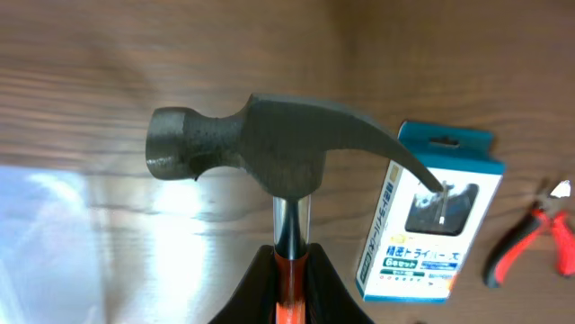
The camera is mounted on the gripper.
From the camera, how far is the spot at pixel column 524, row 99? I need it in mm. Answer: 213 mm.
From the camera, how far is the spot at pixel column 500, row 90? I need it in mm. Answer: 209 mm.
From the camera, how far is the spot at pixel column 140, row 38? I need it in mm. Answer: 175 mm.
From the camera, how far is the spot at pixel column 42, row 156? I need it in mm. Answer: 195 mm.
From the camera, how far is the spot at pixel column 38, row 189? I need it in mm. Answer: 202 mm.
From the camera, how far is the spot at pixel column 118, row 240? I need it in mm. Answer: 223 mm.
